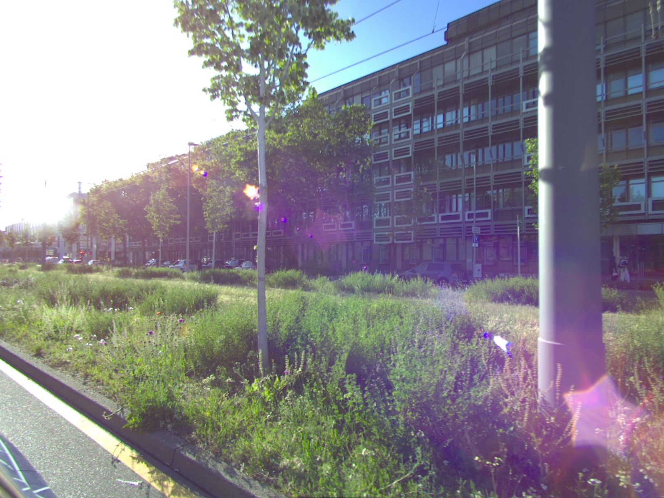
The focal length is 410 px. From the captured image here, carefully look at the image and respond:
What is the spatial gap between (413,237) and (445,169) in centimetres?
676

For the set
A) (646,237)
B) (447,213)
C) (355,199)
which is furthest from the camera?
(355,199)

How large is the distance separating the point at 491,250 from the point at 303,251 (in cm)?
2405

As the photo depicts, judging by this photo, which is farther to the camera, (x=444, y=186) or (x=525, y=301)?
(x=444, y=186)

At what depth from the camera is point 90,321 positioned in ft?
27.9

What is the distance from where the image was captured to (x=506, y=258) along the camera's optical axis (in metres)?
34.5

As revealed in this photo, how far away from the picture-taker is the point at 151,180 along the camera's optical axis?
61.4m

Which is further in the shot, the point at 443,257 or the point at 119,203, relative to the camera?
the point at 119,203

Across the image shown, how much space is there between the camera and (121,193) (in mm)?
65757

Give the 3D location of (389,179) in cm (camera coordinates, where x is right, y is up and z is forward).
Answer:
(591, 696, 4267)

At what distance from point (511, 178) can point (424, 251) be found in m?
10.5

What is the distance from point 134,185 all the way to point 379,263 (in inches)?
1731

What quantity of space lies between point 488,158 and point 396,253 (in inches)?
523

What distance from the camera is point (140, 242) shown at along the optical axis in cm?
7855

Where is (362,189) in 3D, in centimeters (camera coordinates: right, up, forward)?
(300, 566, 4026)

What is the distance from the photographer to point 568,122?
250cm

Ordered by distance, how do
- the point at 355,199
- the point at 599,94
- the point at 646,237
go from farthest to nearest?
the point at 355,199 > the point at 646,237 > the point at 599,94

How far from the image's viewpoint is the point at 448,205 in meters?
38.8

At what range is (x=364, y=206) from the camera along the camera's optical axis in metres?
45.6

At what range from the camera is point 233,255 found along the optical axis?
66.9m

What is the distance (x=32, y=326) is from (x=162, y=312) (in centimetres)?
234

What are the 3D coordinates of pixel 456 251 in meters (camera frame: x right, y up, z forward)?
(11.27, -0.23, 37.31)
